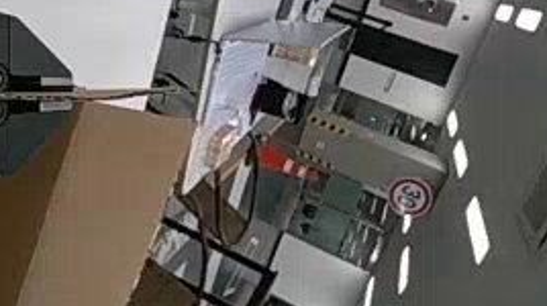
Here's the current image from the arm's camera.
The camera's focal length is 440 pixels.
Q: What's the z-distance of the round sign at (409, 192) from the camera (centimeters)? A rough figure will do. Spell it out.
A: Four hundred seventy-six centimetres.
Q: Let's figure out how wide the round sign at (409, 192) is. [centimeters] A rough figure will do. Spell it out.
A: Forty-two centimetres.
